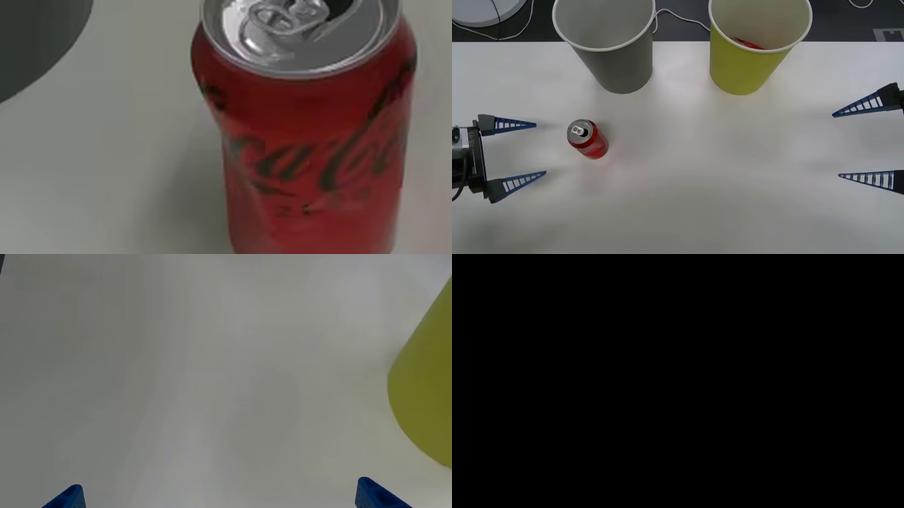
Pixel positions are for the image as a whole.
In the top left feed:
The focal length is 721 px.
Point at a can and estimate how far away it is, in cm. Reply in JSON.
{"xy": [308, 117], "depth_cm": 18.6}
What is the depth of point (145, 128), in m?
0.328
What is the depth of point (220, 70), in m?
0.188
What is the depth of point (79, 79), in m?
0.349
